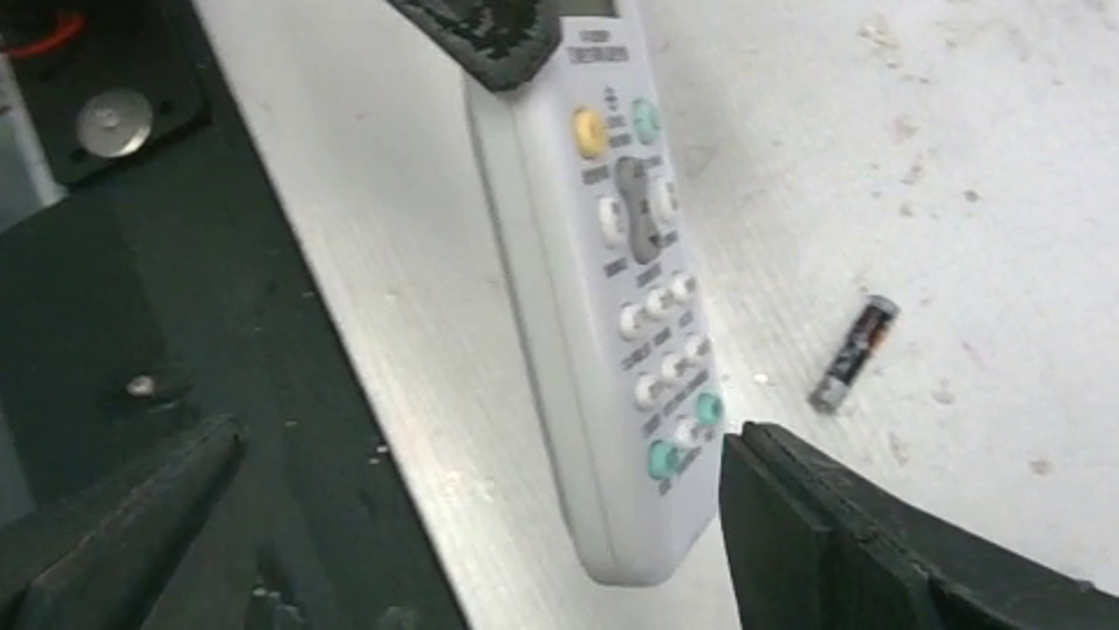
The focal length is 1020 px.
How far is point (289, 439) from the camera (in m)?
0.375
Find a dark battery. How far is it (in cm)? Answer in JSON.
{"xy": [876, 317], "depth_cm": 34.2}
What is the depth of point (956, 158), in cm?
35.6
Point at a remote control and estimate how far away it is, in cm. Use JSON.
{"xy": [574, 158], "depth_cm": 15.1}
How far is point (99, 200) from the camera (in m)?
0.408
